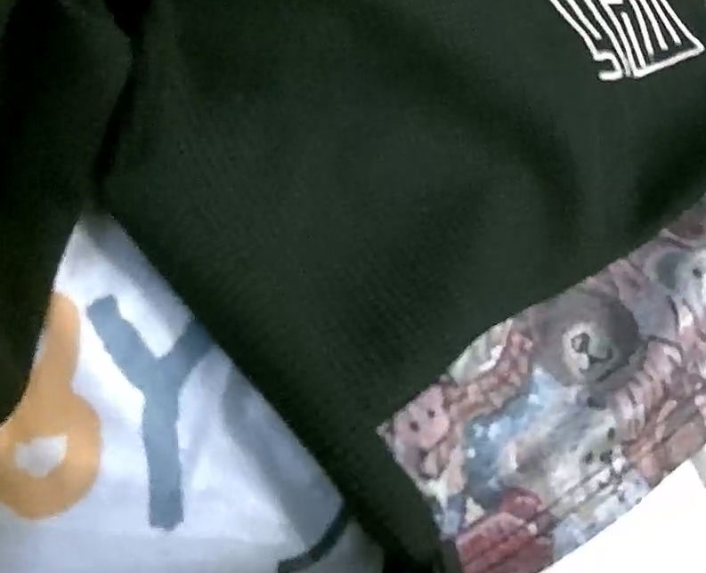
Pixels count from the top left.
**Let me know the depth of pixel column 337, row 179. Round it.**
Pixel column 337, row 179 sits about 15 centimeters away.

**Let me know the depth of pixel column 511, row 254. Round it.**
Pixel column 511, row 254 sits about 18 centimeters away.

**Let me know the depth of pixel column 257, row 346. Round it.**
Pixel column 257, row 346 sits about 14 centimeters away.

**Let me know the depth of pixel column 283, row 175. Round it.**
Pixel column 283, row 175 sits about 15 centimeters away.

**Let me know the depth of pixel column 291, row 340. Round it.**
Pixel column 291, row 340 sits about 14 centimeters away.

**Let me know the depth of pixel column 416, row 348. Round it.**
Pixel column 416, row 348 sits about 16 centimeters away.

